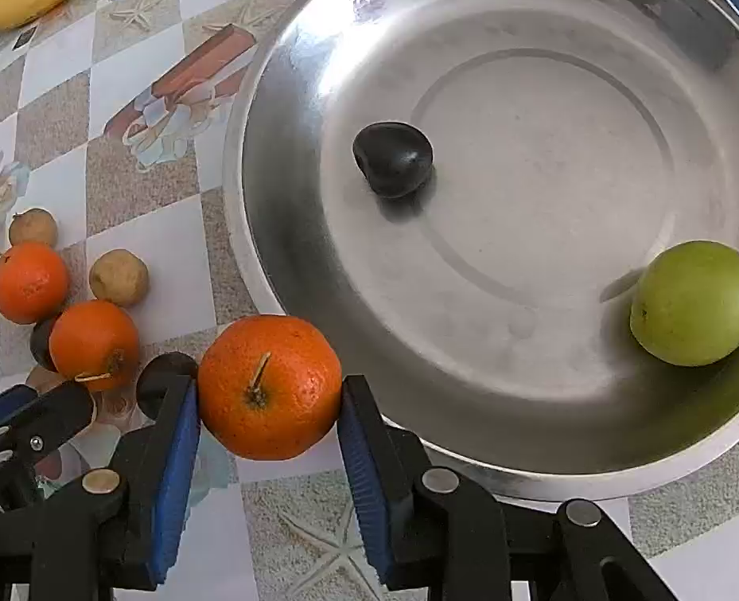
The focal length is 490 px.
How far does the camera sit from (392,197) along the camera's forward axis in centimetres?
17.7

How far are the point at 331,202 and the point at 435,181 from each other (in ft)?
0.135

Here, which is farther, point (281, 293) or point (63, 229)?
point (63, 229)

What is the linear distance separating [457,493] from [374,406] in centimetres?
3.2

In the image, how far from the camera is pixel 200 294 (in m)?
0.189

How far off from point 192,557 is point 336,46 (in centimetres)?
21.8

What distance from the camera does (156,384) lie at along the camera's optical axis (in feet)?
0.521

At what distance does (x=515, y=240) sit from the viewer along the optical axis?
172 mm

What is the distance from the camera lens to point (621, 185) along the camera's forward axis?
170 mm

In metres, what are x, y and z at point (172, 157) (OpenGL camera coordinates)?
(-0.092, 0.068, -0.210)

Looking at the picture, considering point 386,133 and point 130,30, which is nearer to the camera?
point 386,133

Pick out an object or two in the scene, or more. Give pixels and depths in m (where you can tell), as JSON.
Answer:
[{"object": "green fruit", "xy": [696, 302]}, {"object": "stem", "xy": [254, 389], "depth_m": 0.108}]

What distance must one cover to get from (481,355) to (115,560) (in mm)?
130

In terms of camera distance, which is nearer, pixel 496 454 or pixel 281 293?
pixel 496 454

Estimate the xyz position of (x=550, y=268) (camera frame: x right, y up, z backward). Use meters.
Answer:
(0.066, 0.010, -0.168)

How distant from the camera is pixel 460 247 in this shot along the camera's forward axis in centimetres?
17.5

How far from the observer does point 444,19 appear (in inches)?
7.83

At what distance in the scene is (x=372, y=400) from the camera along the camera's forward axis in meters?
0.108
